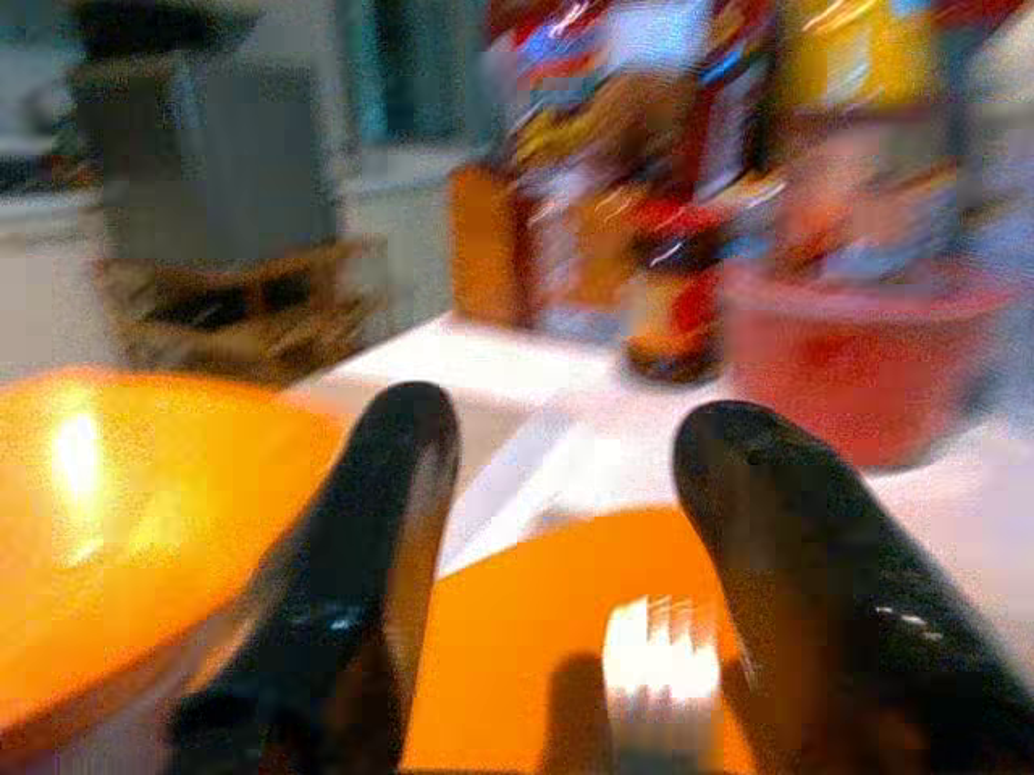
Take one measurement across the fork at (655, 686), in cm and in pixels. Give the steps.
True size ≈ 2.5 cm
Endpoints: (606, 686), (718, 686)
Apparent size = 718 − 606 = 112 px
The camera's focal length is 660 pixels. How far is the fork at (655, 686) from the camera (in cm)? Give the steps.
Depth = focal length × true size / apparent size = 660 × 2.5 / 112 = 14.7 cm
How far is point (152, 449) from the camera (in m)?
0.256
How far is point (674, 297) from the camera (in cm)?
37.5
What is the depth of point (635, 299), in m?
0.393
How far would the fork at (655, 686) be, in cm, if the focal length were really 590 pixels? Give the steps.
Depth = focal length × true size / apparent size = 590 × 2.5 / 112 = 13.2 cm
